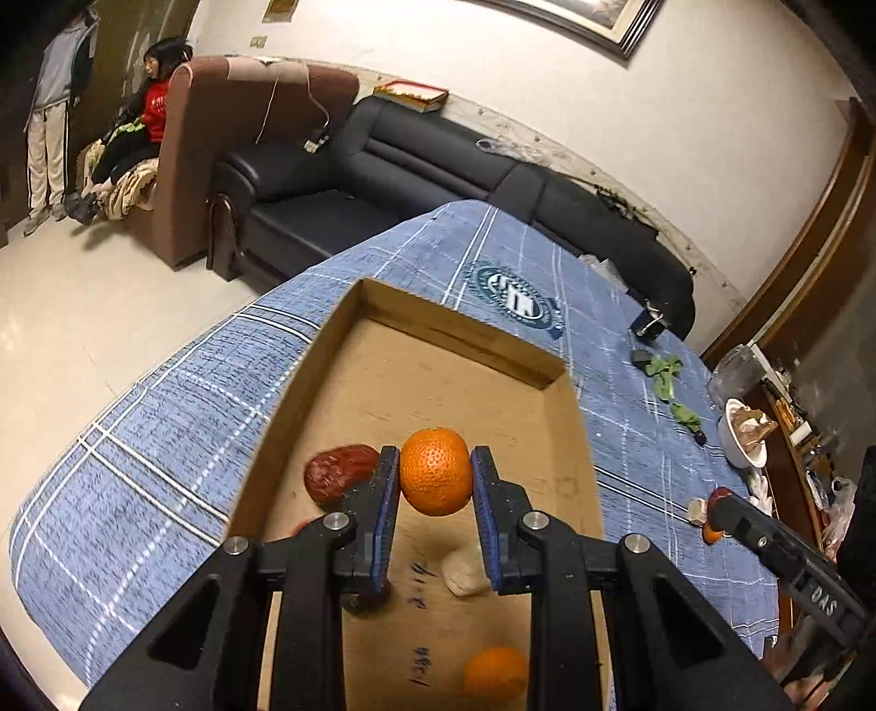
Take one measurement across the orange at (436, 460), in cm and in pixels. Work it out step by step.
Actual span ≈ 3.1 cm
Edges: (436, 428), (436, 516)
Apparent span = 516 − 428 = 88 px
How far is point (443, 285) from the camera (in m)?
0.373
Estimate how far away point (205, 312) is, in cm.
111.0
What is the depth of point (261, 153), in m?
1.004
